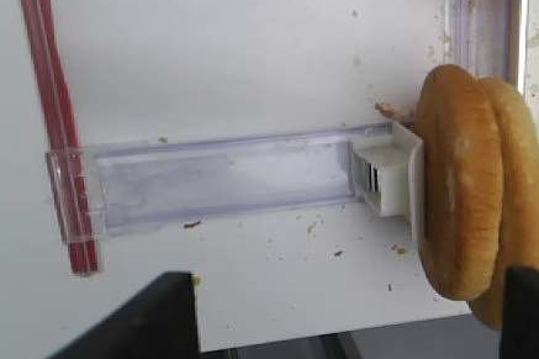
<question>How far away along the pointing direction is the flat cream-faced bun halves from the gripper fingertips in mm? Answer in a sentence.</question>
<answer>Only counting the approach direction, the flat cream-faced bun halves is forward of the fingertip plane by 67 mm.</answer>
<question>What's the left-right separation from the fingertips to the flat cream-faced bun halves in mm? Answer in a sentence.</question>
<answer>Lining my fingers up with the flat cream-faced bun halves takes a sideways move of 42 mm right.</answer>
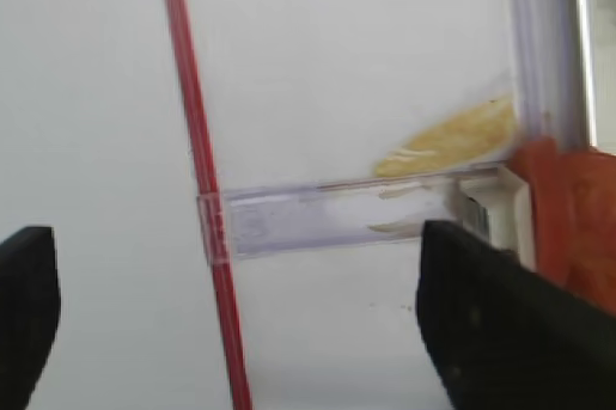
<question>How far away along the pointing direction is the tomato slices at <568, 218> from the gripper fingertips in mm? Answer in a sentence.</question>
<answer>Only counting the approach direction, the tomato slices at <568, 218> is forward of the fingertip plane by 110 mm.</answer>
<question>What's the left-right separation from the fingertips to the tomato slices at <568, 218> in mm? Answer in a sentence.</question>
<answer>Lining my fingers up with the tomato slices at <568, 218> takes a sideways move of 138 mm right.</answer>
